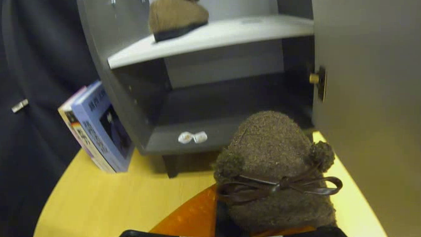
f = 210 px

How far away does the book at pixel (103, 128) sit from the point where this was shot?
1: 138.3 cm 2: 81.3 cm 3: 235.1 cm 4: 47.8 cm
4
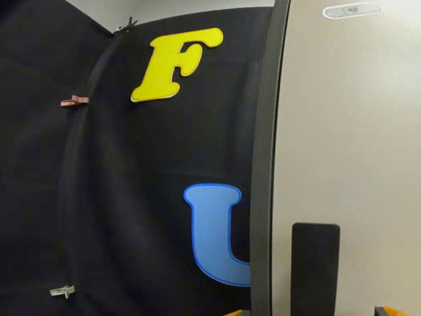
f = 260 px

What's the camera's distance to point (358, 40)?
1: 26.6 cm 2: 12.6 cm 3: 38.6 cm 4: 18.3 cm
4
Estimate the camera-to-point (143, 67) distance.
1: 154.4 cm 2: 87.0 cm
2
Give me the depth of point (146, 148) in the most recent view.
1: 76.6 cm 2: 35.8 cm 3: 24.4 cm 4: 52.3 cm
1
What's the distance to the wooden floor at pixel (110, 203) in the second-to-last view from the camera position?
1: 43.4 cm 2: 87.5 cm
1
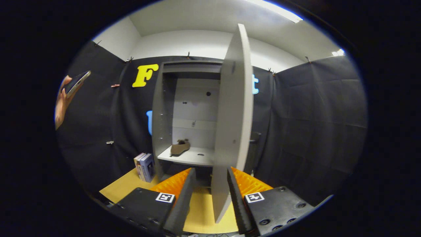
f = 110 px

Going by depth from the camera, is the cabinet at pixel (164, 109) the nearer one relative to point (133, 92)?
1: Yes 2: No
1
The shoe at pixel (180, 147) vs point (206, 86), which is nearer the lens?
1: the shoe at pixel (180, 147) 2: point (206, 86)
1
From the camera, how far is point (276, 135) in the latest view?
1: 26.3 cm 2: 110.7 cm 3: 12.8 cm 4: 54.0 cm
2
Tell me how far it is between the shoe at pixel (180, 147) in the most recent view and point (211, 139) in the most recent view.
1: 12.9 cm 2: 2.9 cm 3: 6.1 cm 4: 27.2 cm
4
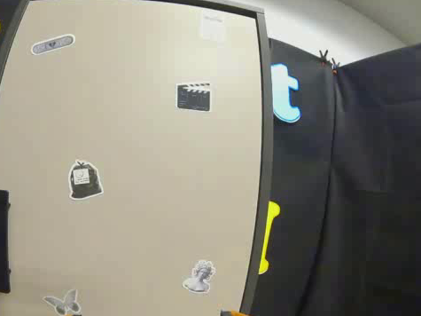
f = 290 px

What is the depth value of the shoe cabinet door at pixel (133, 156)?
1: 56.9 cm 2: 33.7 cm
2
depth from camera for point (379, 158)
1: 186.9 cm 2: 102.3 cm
2
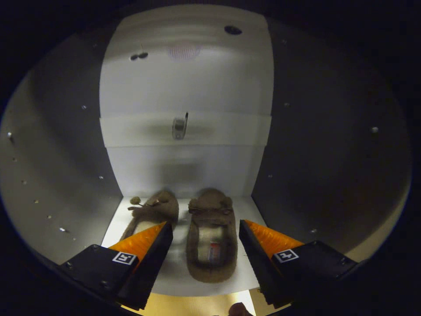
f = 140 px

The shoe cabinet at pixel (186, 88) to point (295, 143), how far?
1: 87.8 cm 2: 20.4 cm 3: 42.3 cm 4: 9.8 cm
2
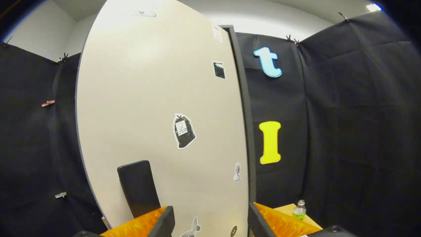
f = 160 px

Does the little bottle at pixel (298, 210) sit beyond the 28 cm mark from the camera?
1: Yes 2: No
1
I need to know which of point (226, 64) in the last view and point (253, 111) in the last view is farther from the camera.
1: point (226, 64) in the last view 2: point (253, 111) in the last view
2
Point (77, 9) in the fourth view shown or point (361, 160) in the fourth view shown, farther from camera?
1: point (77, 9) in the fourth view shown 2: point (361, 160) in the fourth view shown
2
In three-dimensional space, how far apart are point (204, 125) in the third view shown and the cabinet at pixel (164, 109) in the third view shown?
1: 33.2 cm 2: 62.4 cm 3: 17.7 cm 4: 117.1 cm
1
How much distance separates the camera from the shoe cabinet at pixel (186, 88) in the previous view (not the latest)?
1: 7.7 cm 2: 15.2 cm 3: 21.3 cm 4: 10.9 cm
3
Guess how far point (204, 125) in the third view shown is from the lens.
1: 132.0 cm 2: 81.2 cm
2
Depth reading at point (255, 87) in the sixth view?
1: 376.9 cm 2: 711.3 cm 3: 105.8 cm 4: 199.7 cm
3
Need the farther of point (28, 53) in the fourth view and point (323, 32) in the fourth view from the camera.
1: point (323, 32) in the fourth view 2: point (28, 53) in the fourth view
1
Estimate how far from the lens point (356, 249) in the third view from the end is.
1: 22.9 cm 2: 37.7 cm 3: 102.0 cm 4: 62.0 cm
3
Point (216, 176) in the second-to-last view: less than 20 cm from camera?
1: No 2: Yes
1
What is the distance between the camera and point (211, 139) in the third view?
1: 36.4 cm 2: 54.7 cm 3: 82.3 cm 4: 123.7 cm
3
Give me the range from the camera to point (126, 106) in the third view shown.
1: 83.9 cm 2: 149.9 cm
1
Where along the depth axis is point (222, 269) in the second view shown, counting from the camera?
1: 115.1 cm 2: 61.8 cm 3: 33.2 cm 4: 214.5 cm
2
